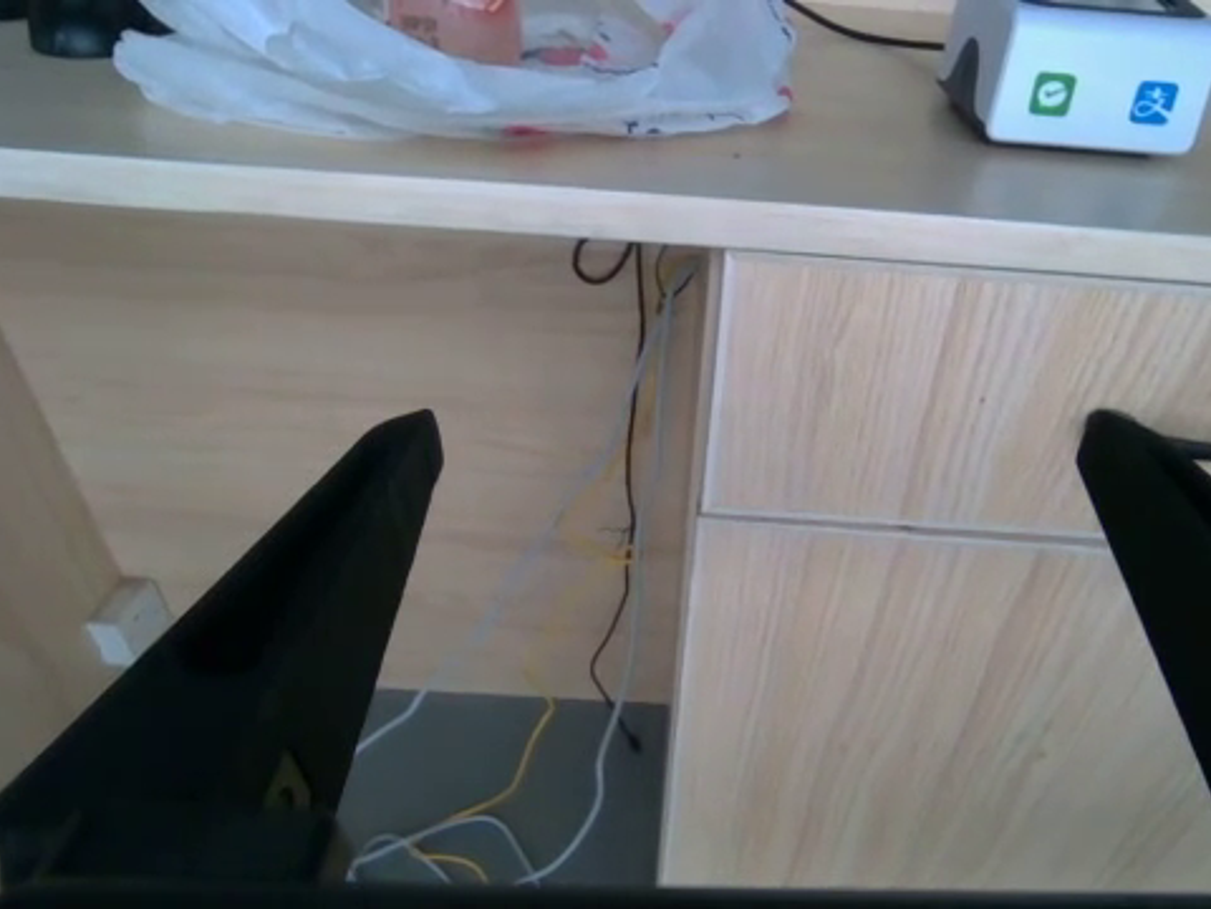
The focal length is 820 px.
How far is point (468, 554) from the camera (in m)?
1.124
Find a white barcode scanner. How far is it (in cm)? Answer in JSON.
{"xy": [1073, 74], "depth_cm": 36.2}
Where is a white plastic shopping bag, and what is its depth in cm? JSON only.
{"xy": [293, 64], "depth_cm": 29.7}
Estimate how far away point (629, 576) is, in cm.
112.4
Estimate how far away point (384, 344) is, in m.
0.936
